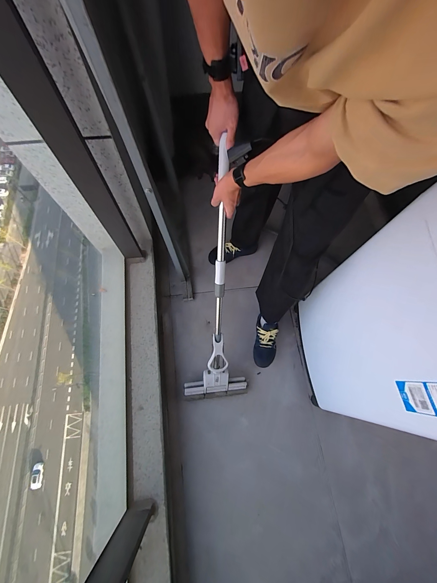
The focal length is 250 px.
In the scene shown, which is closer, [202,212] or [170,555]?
[170,555]

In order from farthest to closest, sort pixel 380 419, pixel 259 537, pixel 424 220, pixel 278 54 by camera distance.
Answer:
1. pixel 259 537
2. pixel 380 419
3. pixel 424 220
4. pixel 278 54

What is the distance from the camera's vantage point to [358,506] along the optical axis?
1010 mm

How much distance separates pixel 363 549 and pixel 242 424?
0.635 metres

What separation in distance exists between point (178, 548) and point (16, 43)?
4.804ft

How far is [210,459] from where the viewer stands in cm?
104.3

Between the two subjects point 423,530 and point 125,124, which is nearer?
point 125,124

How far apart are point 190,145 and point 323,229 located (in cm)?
117.2

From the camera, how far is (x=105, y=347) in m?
1.067

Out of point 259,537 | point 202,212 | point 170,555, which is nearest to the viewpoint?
point 170,555

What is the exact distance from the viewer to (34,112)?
20.13 inches

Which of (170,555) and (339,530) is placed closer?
(170,555)

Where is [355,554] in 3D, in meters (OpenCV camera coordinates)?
(0.530, 1.014, 0.956)

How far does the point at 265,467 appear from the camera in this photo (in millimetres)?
1049

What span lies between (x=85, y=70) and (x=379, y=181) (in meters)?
0.652

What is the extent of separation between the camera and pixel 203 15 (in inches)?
16.64

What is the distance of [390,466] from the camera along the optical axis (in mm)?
1059

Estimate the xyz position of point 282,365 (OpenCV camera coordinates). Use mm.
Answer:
(304, 353, 1180)

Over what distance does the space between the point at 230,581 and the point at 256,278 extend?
123.0cm

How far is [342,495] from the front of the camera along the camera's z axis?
3.330 ft

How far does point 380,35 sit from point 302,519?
1.363 meters

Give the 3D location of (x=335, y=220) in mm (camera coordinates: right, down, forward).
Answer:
(297, -179, 628)

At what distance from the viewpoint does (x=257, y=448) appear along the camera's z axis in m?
1.069
